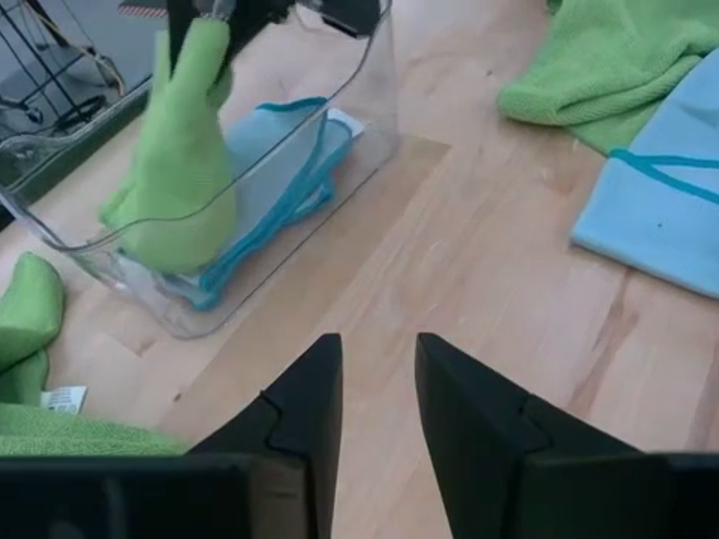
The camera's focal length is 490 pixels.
the spot at 484,148 depth	35.7 cm
lens-to-spot at 414,175 distance	35.7 cm
the spot at 336,322 camera depth	29.3 cm
